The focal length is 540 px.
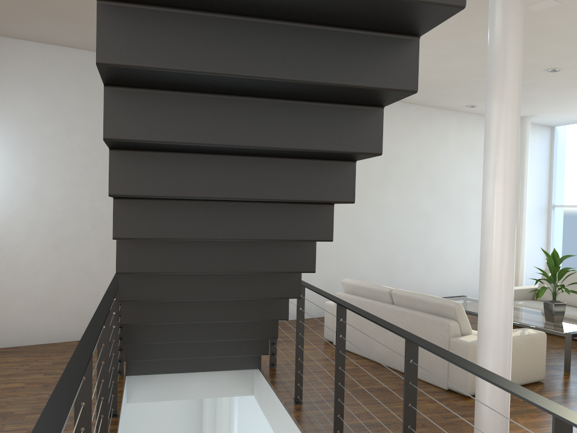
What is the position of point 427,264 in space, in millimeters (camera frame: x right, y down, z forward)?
(1677, 576, 6449)

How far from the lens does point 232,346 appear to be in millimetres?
3479

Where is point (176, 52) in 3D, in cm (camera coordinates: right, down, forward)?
(-30, -44, 145)

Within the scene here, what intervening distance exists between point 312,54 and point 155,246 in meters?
1.24

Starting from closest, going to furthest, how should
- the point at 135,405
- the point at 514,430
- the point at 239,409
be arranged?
the point at 514,430 < the point at 239,409 < the point at 135,405

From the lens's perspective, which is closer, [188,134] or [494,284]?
[188,134]

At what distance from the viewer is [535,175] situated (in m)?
7.45

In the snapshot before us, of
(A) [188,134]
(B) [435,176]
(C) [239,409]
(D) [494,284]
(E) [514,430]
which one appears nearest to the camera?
(A) [188,134]

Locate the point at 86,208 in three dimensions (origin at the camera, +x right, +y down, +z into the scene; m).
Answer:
(-1.68, -0.06, 4.46)

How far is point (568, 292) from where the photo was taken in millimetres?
4115

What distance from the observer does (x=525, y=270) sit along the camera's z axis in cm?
740

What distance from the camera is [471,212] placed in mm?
6819

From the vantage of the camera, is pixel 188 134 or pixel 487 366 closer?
pixel 188 134

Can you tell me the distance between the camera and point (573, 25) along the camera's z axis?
3.58 m

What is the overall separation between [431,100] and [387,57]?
4711 mm

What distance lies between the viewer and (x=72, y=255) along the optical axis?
4413 mm

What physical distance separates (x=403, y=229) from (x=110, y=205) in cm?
333

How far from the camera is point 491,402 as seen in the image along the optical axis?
2.35 metres

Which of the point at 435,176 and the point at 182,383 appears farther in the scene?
the point at 435,176

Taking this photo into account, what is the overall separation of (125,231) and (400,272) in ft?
15.0

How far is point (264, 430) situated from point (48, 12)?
13.5 ft

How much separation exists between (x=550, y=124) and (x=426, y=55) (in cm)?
392

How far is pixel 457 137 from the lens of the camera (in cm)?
665
